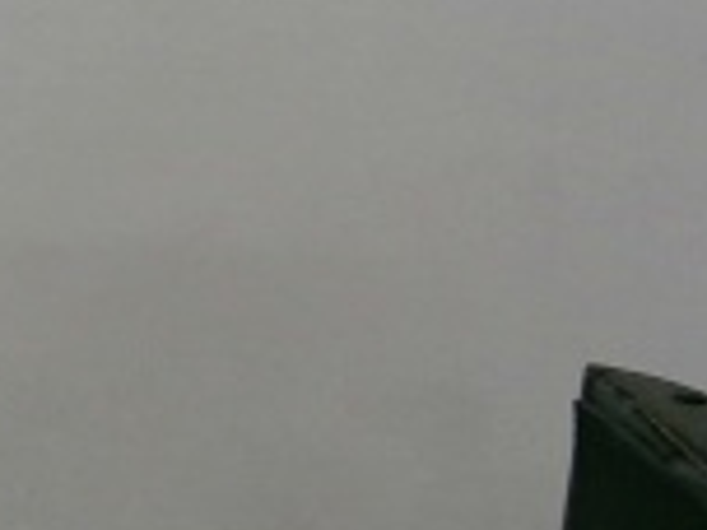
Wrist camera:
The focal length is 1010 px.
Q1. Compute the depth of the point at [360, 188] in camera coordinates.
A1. 7.4 in

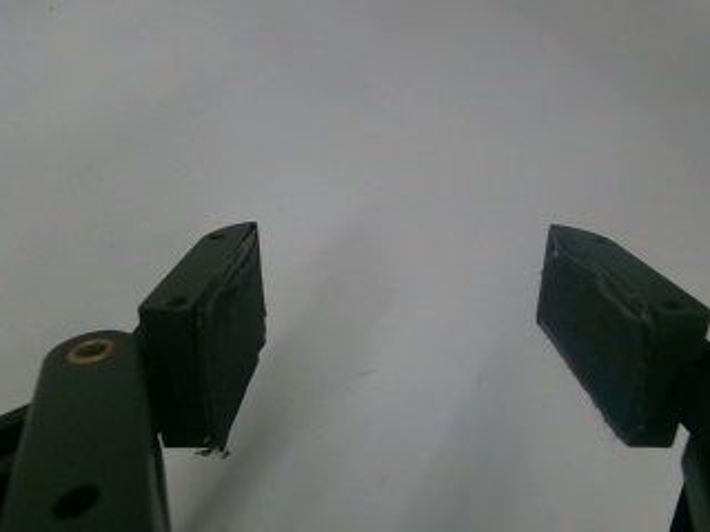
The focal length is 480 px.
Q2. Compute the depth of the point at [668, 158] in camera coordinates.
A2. 8.6 in

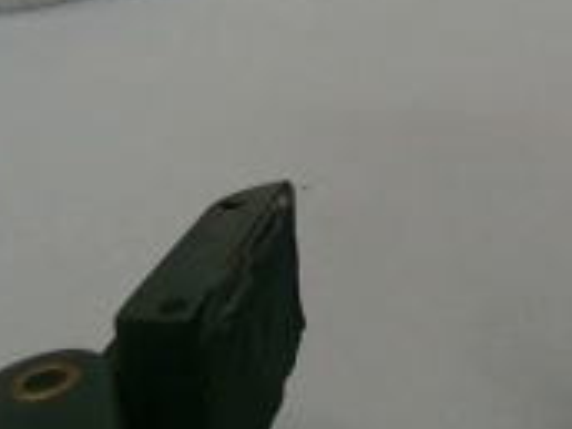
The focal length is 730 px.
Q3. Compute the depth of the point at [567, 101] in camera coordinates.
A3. 6.6 in

